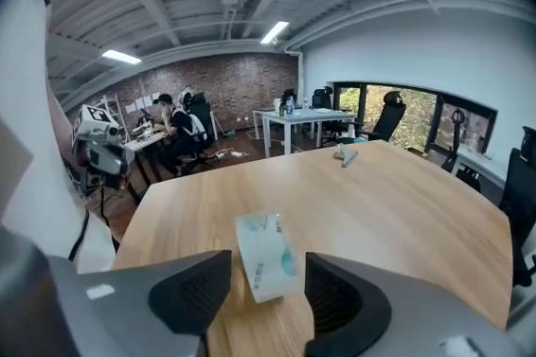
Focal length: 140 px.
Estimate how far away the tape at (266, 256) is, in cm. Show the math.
True size ≈ 5.0 cm
Edges: (242, 262), (290, 248)
Size in the image = √((290 - 242)² + (262 - 248)²) = 50 px
Depth = focal length · true size / size in the image = 140 · 5.0 / 50 = 14.0 cm
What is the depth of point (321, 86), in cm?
319.3
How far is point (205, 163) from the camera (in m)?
2.157
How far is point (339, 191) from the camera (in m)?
0.350
